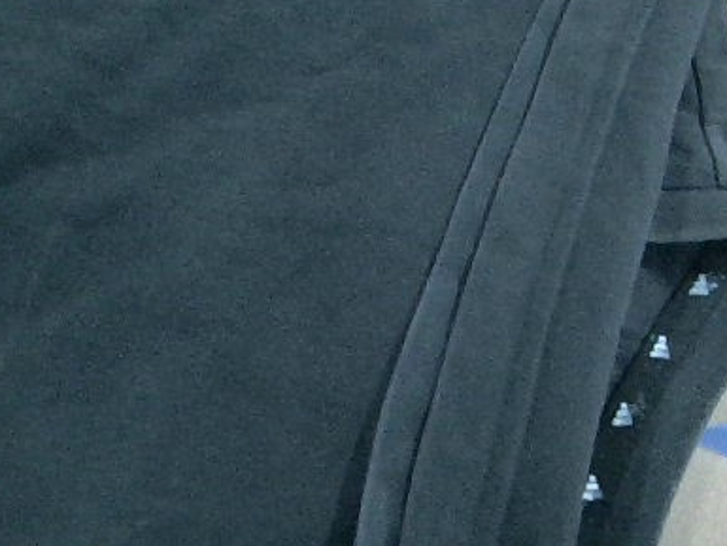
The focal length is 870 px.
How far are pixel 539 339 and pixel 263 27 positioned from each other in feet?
0.36

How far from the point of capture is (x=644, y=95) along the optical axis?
23.0 centimetres

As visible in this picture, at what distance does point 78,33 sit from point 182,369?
93mm

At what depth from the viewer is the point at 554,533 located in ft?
0.63

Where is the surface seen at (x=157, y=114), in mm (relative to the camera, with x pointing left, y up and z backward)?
(51, 39, -226)

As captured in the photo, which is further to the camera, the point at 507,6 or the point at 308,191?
the point at 507,6

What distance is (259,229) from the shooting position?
0.22m

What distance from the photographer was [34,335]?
0.20 metres

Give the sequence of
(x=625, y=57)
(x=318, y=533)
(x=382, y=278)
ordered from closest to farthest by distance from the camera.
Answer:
(x=318, y=533), (x=382, y=278), (x=625, y=57)

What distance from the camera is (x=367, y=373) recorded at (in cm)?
20.4

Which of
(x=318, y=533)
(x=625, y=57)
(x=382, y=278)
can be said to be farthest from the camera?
(x=625, y=57)

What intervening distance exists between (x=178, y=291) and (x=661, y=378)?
0.12 meters

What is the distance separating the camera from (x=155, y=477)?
0.20 metres

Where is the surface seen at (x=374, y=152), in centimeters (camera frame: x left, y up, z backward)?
(-0.3, 3.1, -22.7)

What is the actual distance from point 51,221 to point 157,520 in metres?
0.07

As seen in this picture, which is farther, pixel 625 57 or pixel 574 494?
pixel 625 57

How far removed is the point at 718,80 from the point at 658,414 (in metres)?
0.10

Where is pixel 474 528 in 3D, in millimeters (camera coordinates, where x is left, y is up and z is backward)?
(-24, -56, -188)

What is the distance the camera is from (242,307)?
20.9cm

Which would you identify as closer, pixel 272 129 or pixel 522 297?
pixel 522 297

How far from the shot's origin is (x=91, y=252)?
21.1 centimetres

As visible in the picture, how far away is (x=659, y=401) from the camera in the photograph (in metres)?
0.21

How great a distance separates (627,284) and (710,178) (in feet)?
0.14
